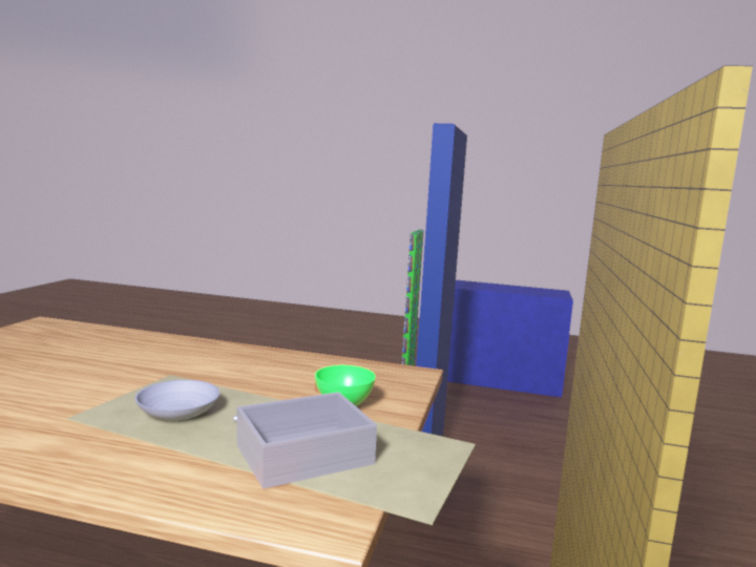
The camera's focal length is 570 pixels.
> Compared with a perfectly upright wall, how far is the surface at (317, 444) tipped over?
0°
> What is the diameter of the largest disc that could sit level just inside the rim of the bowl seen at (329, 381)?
10.3 cm
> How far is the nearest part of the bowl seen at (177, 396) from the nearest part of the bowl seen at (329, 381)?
16.4 cm
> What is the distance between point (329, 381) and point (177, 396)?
26.8 cm
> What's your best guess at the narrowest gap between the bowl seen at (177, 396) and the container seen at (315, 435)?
9.4 cm
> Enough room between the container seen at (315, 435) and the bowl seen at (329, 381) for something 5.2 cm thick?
no
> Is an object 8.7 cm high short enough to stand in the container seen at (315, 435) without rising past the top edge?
no
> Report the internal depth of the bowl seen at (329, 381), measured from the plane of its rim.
5.3 cm
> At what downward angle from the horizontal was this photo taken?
11°
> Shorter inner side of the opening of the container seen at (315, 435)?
12.4 cm
